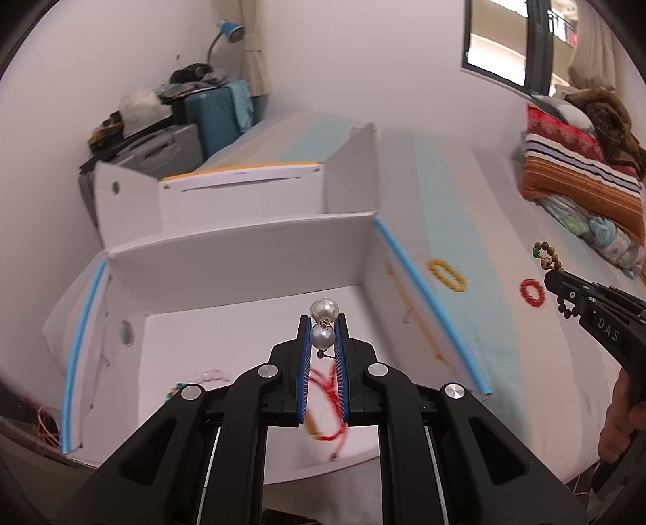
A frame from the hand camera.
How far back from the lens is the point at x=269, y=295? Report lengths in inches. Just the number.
12.9

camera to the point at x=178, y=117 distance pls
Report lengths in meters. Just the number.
0.722

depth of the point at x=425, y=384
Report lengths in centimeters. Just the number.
21.4

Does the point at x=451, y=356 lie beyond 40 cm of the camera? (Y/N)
N

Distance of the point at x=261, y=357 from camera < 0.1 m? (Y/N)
N

